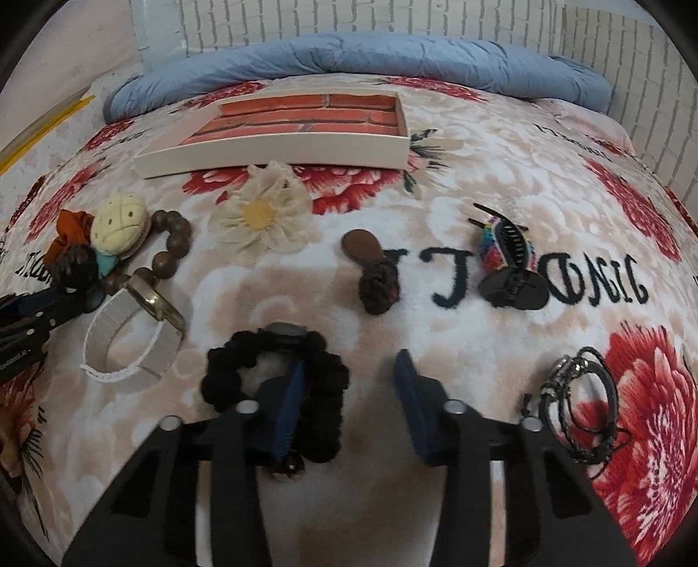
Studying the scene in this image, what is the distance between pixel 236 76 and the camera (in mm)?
605

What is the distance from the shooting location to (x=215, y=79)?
595mm

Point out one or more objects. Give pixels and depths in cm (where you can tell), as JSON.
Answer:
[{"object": "black scrunchie", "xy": [325, 392], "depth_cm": 10.0}, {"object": "cream flower", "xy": [261, 214], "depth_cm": 16.4}, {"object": "brown clip", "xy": [373, 271], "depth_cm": 13.3}, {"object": "white brick wall", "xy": [392, 17]}]

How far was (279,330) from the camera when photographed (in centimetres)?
12.2

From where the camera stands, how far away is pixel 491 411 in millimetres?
104

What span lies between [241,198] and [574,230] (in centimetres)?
28.9

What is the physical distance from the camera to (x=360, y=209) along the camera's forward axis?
0.667 ft

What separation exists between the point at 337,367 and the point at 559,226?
23.2cm

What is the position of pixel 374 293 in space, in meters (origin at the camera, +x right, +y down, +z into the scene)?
(0.012, 0.004, 0.131)

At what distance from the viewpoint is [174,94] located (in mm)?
607

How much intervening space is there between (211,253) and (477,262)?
185 millimetres

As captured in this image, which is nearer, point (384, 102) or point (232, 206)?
point (232, 206)

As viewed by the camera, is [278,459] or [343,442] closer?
[278,459]

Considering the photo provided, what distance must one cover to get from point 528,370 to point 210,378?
0.159 metres

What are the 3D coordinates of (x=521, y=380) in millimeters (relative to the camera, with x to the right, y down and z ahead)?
(89, 49, 113)

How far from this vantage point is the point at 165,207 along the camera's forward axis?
0.214 metres

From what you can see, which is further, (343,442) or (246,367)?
(246,367)

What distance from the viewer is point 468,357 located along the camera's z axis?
0.125 metres
